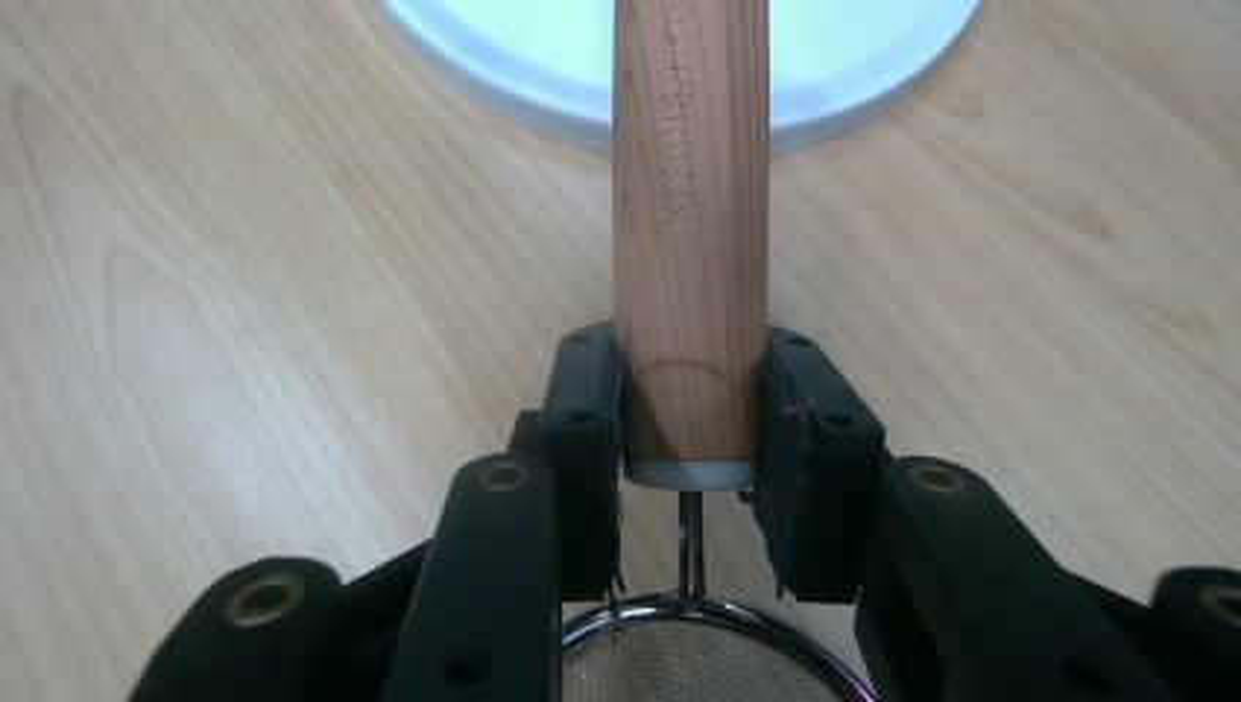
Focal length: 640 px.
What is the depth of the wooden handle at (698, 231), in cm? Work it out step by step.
True span ≈ 2.3 cm
Edges: (613, 231), (765, 231)
Apparent span = 765 − 613 = 152 px
Depth = focal length × true span ÷ apparent span = 640 × 2.3 ÷ 152 = 9.7 cm
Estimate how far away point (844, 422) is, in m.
0.078
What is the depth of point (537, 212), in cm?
17.3
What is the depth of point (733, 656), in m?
0.092
